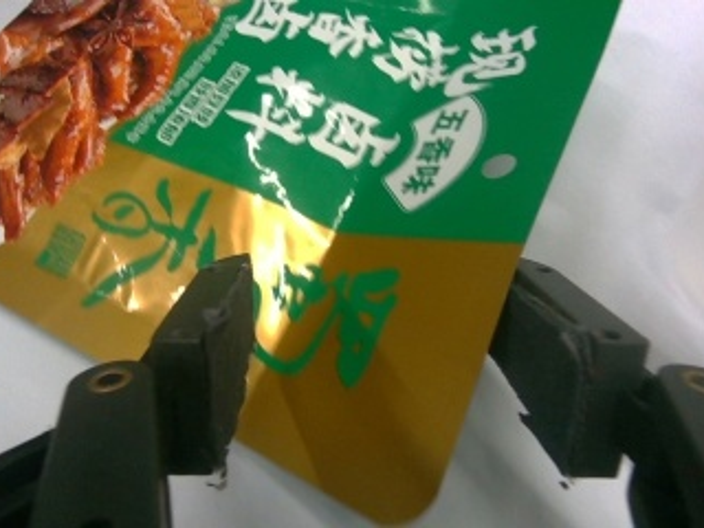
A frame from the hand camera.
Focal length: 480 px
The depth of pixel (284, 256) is 13 cm.
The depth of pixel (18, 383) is 13 cm.
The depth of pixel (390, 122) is 14 cm.
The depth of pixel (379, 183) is 13 cm.
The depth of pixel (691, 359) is 12 cm.
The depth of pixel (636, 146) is 15 cm.
